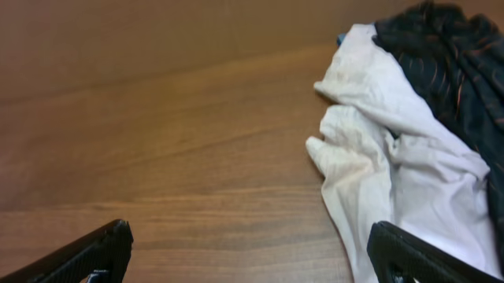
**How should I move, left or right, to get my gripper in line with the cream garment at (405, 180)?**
Right for the cream garment at (405, 180).

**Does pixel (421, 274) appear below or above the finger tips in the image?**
Pixel (421, 274) appears below the finger tips in the image.

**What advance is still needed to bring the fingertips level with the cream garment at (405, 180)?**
About 181 millimeters, forward only.

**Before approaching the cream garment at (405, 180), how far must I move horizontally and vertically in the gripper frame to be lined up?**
It's 181 millimeters right and 95 millimeters down in the gripper's frame.

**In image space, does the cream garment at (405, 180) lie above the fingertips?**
Yes.

